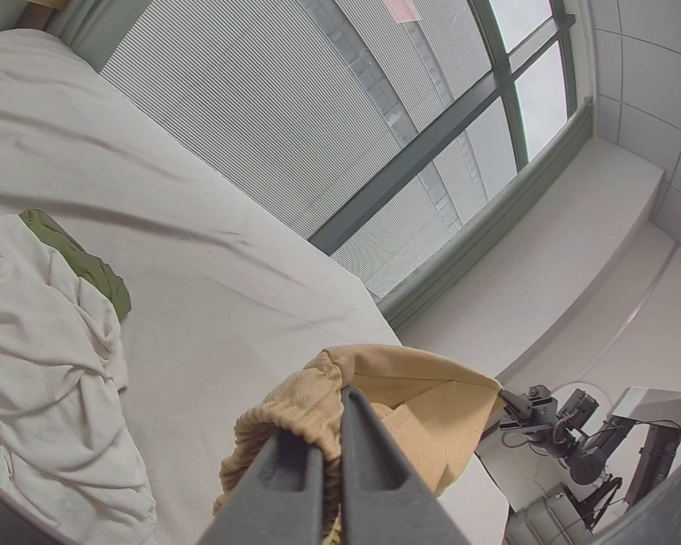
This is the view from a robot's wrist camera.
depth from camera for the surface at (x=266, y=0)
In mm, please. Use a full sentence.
From the viewpoint of this photo, the surface at (x=266, y=0) is 700 mm away.
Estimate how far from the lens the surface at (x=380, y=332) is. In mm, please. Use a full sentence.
The distance between the lens and the surface at (x=380, y=332) is 1208 mm.
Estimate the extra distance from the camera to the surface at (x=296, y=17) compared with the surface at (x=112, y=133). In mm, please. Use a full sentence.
Compared with the surface at (x=112, y=133), the surface at (x=296, y=17) is farther from the lens by 336 mm.
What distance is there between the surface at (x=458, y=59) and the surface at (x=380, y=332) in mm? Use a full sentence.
The segment joining the surface at (x=458, y=59) and the surface at (x=380, y=332) has a length of 1543 mm.
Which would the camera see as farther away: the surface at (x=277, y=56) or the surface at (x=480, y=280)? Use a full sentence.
In this photo, of the surface at (x=277, y=56) and the surface at (x=480, y=280), the more distant one is the surface at (x=480, y=280).
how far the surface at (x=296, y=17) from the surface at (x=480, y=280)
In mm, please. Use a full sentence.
The straight-line distance between the surface at (x=296, y=17) and the surface at (x=480, y=280) is 2092 mm.
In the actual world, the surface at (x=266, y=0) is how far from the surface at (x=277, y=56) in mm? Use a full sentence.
The real-world distance between the surface at (x=266, y=0) and the surface at (x=277, y=56) is approximately 237 mm.
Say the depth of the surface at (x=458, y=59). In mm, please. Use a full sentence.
In this image, the depth of the surface at (x=458, y=59) is roughly 1181 mm.
